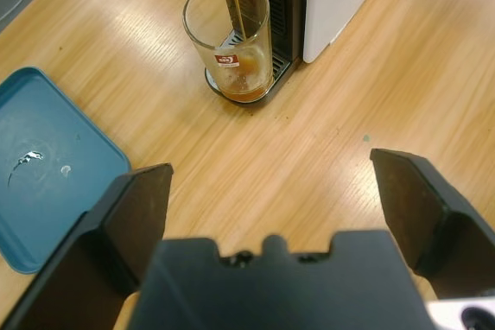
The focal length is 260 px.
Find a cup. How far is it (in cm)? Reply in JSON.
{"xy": [225, 38], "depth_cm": 29.9}
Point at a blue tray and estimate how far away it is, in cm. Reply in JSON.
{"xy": [54, 163], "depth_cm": 30.5}
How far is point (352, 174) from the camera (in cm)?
28.2
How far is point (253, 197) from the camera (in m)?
0.283
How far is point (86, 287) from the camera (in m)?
0.069
